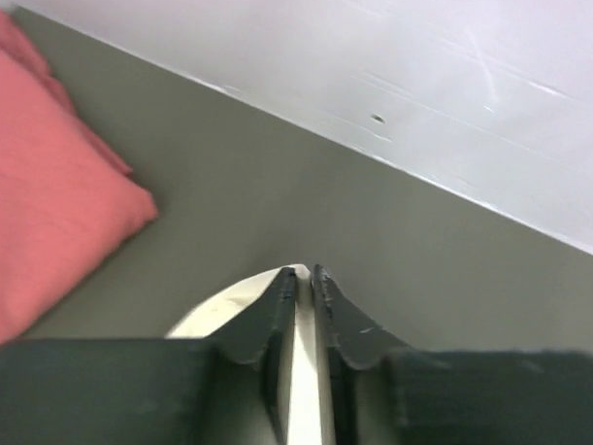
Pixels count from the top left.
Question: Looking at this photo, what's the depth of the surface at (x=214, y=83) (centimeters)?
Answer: I'd estimate 25.7 centimeters.

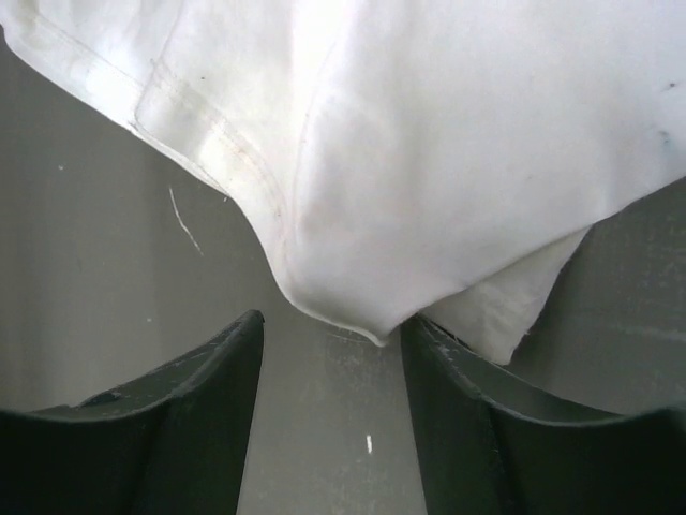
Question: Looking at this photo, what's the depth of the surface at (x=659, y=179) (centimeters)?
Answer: I'd estimate 10.6 centimeters.

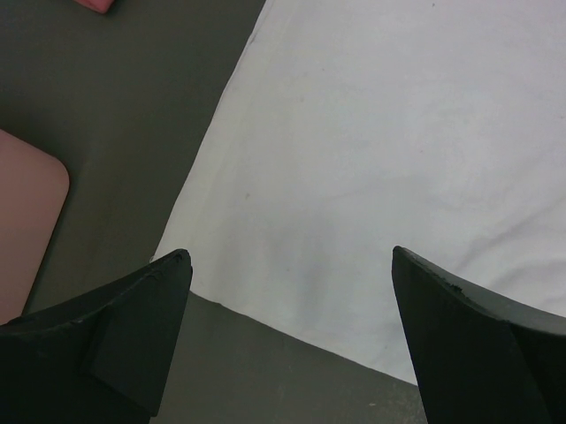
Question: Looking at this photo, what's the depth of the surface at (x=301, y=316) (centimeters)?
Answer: I'd estimate 24.6 centimeters.

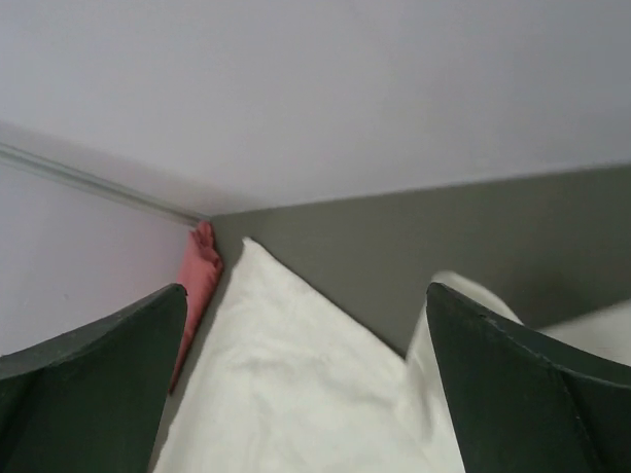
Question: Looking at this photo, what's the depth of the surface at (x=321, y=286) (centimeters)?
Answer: I'd estimate 38.4 centimeters.

